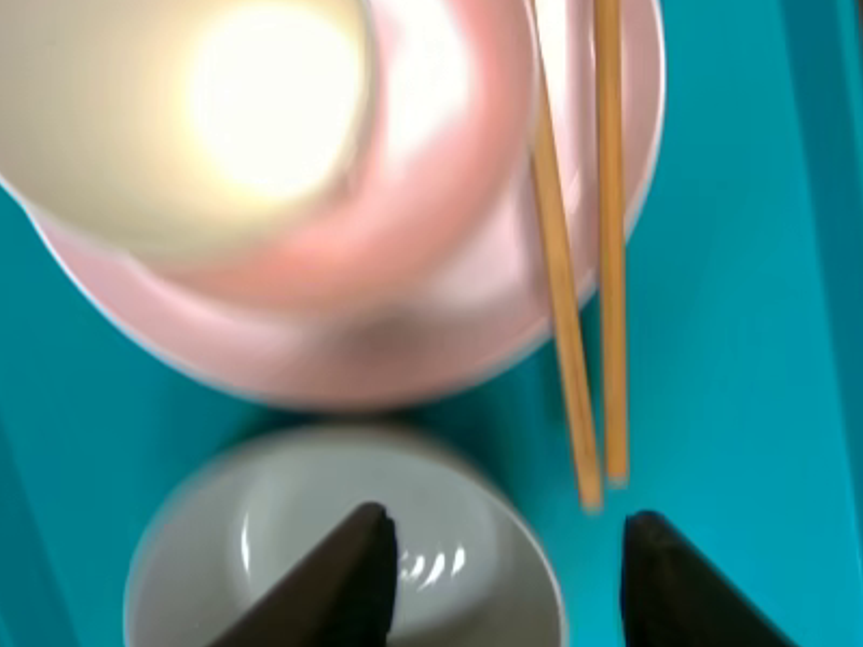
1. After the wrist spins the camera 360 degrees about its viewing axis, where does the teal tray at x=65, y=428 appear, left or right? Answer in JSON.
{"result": "left"}
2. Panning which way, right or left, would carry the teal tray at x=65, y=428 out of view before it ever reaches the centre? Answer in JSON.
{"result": "right"}
